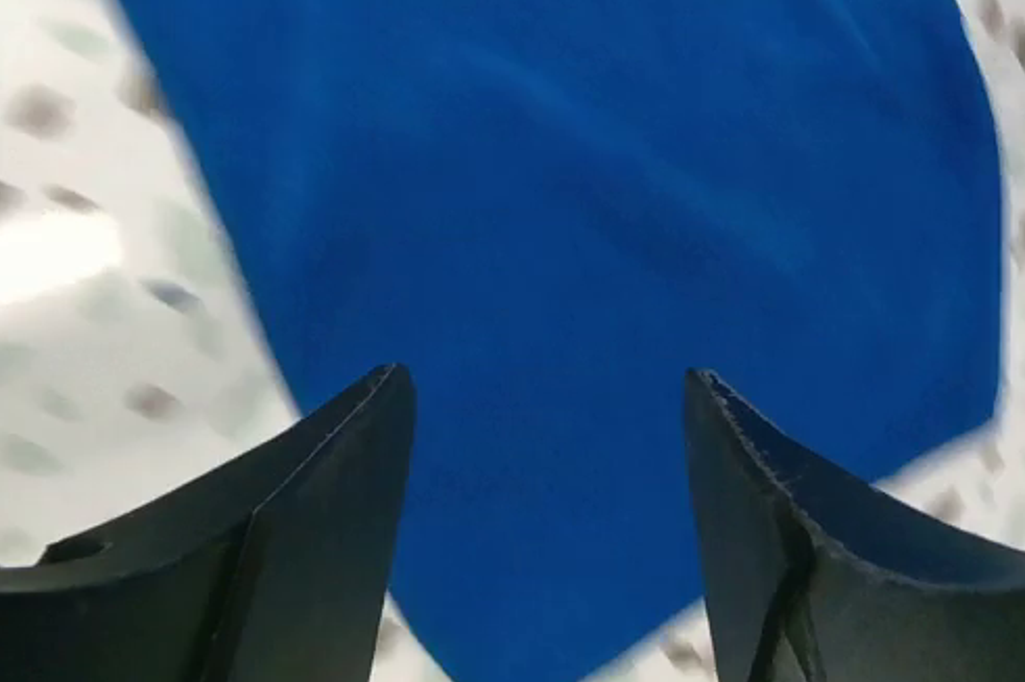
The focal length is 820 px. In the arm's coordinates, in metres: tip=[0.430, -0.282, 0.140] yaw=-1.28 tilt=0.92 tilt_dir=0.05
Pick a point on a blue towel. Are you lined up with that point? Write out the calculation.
Blue towel: pixel (568, 76)
Going straight down, the gripper lands at: (448, 339)
Gap right in the picture ≈ 0.039 m
Gap up in the picture ≈ 0.088 m
Picture right, in the arm's axes = (cos(yaw), sin(yaw)) = (cos(-1.28), sin(-1.28)) = (0.287, -0.958)
Picture up, in the arm's axes = (-sin(yaw), cos(yaw)) = (0.958, 0.287)
Move = gap right · picture right + gap up · picture up = 0.039 · (0.287, -0.958) + 0.088 · (0.958, 0.287) = (0.095, -0.012) m
New position = tip + move = (0.430, -0.282) + (0.095, -0.012) = (0.525, -0.294) m
Distance to move = √(0.095² + (-0.012)²) = 0.096 m
Lined up (within 0.02 m)? 0.096 ≥ 0.02, so no
